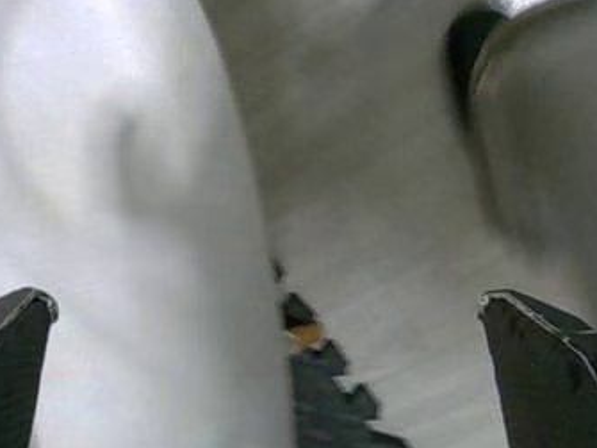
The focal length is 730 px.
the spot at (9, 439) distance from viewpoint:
88 millimetres.
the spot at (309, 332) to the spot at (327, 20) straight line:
302 millimetres.
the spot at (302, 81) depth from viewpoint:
614 millimetres.
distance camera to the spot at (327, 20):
600 millimetres.
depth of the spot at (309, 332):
727 millimetres.
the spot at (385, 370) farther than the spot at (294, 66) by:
93 millimetres.
